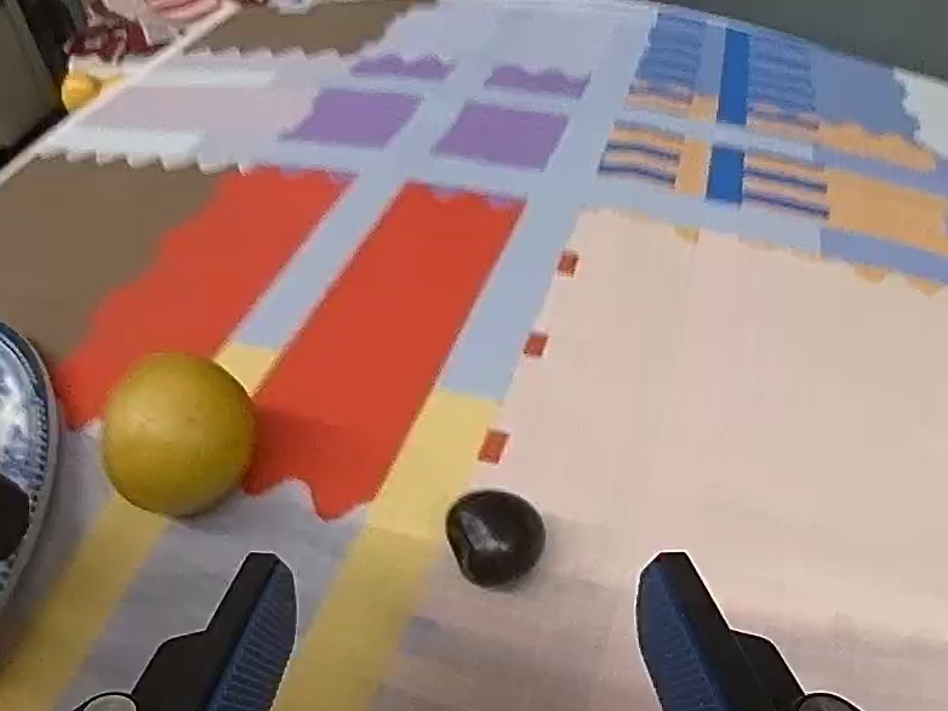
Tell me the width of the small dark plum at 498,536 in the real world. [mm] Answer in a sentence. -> The width across the small dark plum at 498,536 works out to 25 mm.
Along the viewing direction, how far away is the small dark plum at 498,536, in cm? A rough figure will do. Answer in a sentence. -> Measured from the camera, the small dark plum at 498,536 is 19 cm away.
